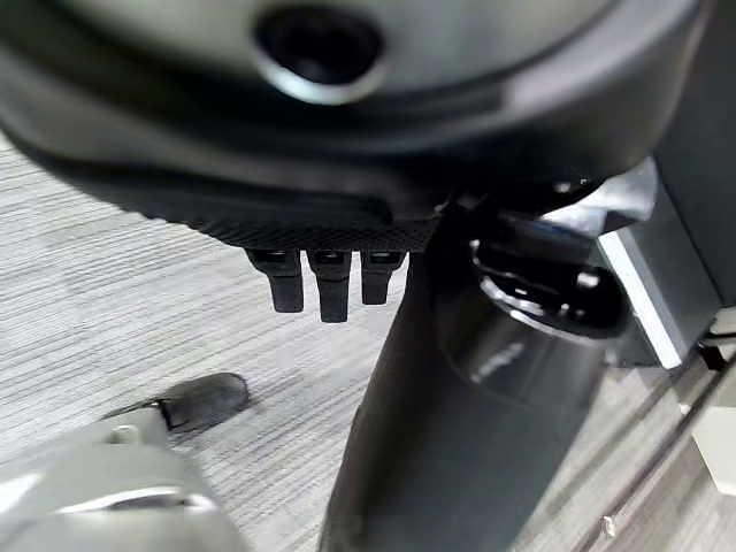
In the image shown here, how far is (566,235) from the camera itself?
0.072 m

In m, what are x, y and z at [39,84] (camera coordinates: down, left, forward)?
(-0.027, 0.045, 0.045)

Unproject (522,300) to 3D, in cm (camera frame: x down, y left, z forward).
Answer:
(0.3, -2.9, 7.3)

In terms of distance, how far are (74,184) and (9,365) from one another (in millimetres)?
615

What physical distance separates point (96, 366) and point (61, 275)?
0.138m

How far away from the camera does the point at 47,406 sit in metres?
0.472

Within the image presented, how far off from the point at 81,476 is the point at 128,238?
1.268 ft

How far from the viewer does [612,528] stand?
80.6cm

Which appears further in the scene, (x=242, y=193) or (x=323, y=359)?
(x=323, y=359)

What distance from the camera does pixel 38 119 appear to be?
0.049 meters

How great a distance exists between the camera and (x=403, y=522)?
0.096m

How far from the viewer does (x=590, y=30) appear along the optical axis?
0.136 ft

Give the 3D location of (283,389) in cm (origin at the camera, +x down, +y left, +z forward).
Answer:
(16.9, 17.0, 58.5)

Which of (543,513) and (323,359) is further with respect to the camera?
(543,513)

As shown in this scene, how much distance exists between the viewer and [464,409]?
7.9 cm

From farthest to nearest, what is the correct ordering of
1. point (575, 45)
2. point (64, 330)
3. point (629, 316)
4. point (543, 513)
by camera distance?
point (543, 513)
point (64, 330)
point (629, 316)
point (575, 45)

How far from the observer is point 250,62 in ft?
0.149

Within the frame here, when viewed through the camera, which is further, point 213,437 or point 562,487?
point 562,487

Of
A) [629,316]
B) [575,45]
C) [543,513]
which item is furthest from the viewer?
[543,513]

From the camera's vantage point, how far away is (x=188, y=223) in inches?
3.07

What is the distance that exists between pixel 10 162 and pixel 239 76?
688mm

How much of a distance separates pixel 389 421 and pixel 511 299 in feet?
0.153

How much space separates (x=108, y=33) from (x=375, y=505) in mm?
113
